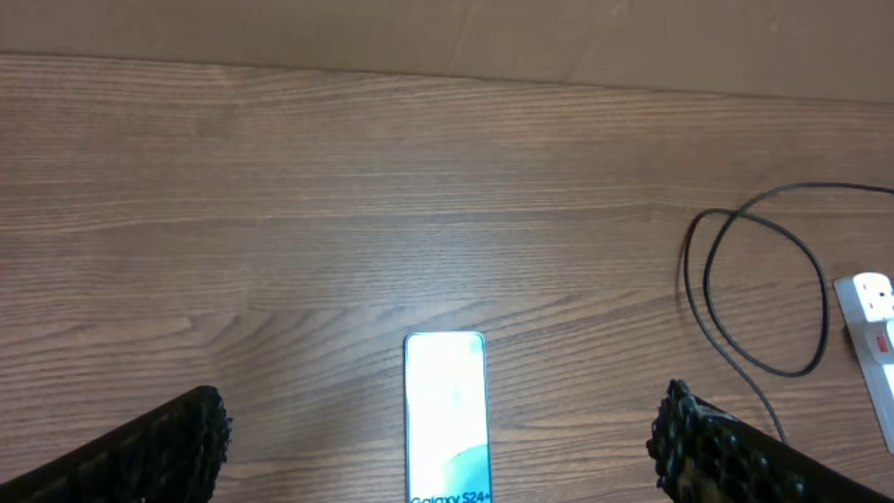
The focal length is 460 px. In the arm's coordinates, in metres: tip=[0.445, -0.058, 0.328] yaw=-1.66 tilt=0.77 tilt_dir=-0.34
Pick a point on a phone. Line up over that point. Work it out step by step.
Phone: at (444, 382)
Where the gripper would land: (357, 392)
Error right in the image: about 0.078 m
Error up in the image: about 0.010 m
Image right, in the arm's axes = (cos(yaw), sin(yaw)) = (cos(-1.66), sin(-1.66)) = (-0.089, -0.996)
Image up, in the arm's axes = (-sin(yaw), cos(yaw)) = (0.996, -0.089)
Move = error right * image right + error up * image up = 0.078 * (-0.089, -0.996) + 0.010 * (0.996, -0.089) = (0.003, -0.079) m
Goal = tip + move = (0.445, -0.058) + (0.003, -0.079) = (0.448, -0.137) m
Length of the move = sqrt(0.003^2 + (-0.079)^2) = 0.079 m
Already lined up (within 0.02 m)? 0.079 >= 0.02, so no
